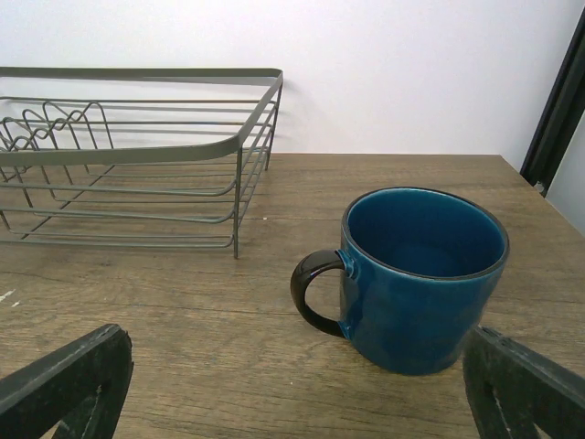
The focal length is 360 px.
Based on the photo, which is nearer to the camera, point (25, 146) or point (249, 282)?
point (249, 282)

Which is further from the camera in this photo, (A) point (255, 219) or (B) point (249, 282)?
(A) point (255, 219)

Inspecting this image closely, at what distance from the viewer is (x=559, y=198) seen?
0.446 meters

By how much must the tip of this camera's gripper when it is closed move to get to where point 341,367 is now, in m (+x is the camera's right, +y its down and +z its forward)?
(0.030, 0.058, 0.126)

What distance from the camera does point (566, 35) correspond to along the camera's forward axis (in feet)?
1.309

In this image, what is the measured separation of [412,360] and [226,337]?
0.121m

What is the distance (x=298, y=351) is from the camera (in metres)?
0.232

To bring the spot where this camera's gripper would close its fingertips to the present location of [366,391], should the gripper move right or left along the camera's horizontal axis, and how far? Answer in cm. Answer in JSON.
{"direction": "right", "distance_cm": 4.3}

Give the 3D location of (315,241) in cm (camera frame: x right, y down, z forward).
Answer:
(2.3, 2.1, 32.8)

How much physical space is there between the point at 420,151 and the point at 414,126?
0.038 meters

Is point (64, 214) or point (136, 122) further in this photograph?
point (136, 122)

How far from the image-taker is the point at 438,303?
171 mm

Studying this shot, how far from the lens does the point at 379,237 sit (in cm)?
24.4

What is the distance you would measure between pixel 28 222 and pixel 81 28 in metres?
0.244

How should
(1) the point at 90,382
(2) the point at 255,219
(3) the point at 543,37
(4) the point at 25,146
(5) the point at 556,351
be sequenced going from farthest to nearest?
(4) the point at 25,146 > (3) the point at 543,37 > (2) the point at 255,219 > (5) the point at 556,351 > (1) the point at 90,382

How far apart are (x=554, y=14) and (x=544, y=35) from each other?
0.020m

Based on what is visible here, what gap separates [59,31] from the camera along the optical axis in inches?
16.99

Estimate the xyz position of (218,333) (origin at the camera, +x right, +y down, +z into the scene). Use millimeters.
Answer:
(-49, 78, 245)

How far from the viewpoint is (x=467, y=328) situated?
0.625ft

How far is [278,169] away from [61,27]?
1.028 ft

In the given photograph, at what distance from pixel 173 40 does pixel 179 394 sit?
0.396 m

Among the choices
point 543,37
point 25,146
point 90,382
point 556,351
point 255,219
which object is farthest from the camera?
point 25,146

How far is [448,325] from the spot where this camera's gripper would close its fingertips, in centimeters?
11.9

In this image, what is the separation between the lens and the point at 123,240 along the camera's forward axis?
33.7cm

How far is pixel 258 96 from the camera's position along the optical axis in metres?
0.460

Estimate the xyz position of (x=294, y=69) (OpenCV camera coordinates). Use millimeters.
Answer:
(5, -186, 439)

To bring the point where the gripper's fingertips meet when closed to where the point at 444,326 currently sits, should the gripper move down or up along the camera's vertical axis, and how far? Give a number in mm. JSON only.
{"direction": "down", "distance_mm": 21}
